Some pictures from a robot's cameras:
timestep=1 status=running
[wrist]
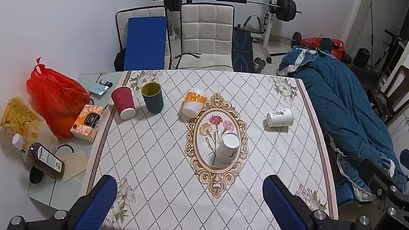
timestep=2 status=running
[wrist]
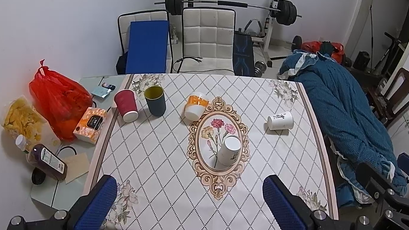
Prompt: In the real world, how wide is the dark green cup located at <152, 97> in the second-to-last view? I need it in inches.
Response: Best guess: 2.7 in.

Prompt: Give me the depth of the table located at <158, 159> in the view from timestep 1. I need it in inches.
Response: Maybe 23.2 in.

